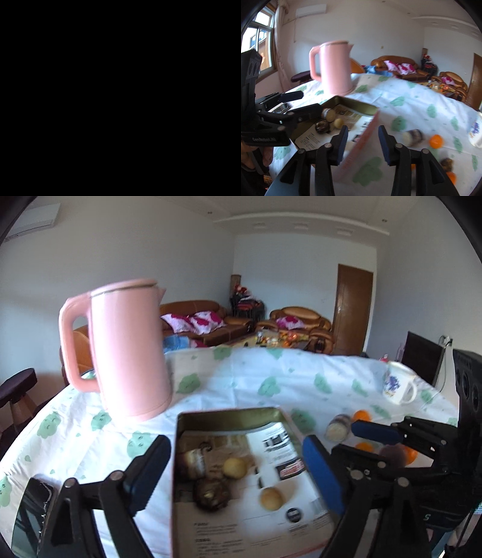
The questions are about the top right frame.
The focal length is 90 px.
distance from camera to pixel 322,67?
33.5 centimetres.

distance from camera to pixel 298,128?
18.8 centimetres.

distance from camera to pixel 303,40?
153.0 centimetres.

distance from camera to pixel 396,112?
28.8 centimetres.

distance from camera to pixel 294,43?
144.3 centimetres.

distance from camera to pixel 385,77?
41.6 centimetres.

